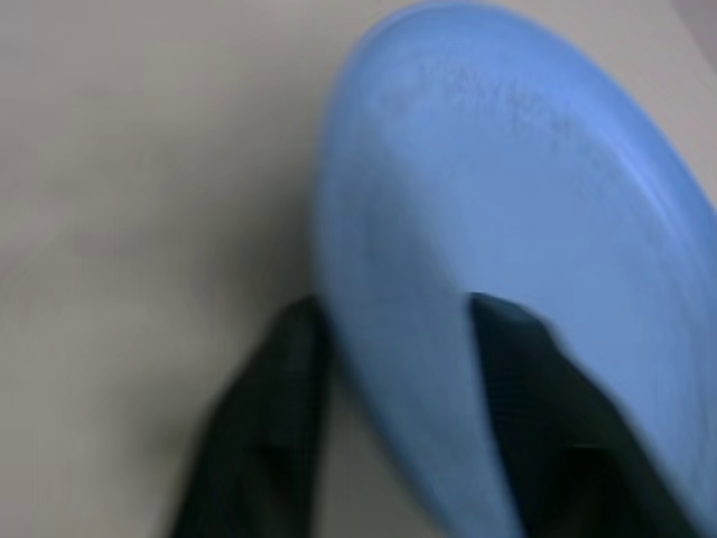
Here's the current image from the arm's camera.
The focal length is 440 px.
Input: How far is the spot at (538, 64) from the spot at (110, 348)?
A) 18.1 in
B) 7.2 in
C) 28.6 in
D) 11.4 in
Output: B
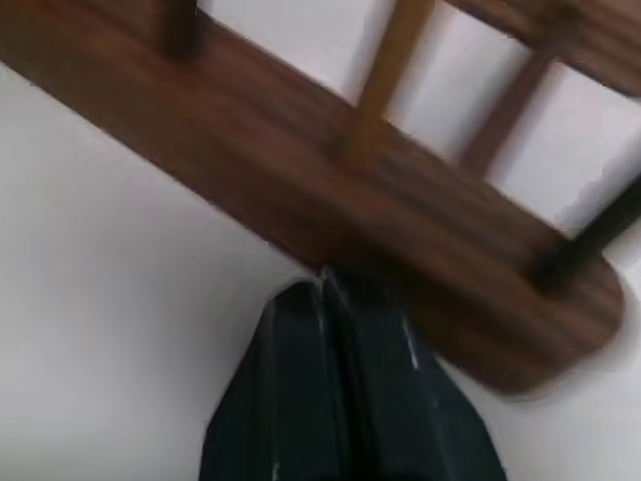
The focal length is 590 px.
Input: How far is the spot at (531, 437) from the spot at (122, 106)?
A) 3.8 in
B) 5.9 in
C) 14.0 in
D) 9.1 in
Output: A
